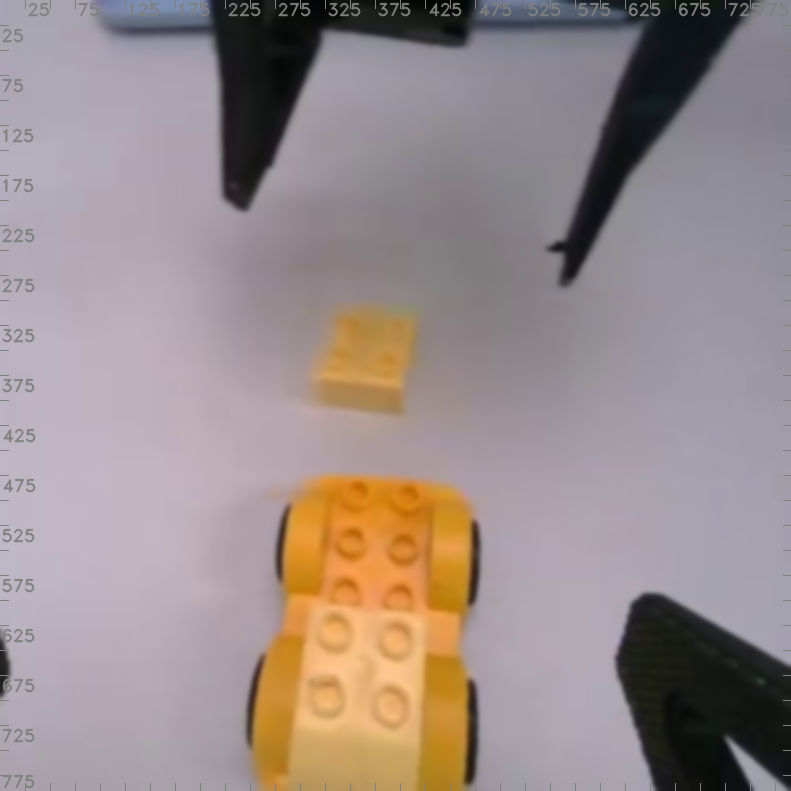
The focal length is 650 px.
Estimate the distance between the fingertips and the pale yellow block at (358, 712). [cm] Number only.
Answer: 7.8
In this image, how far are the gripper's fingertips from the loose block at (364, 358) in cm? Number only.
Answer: 16.4
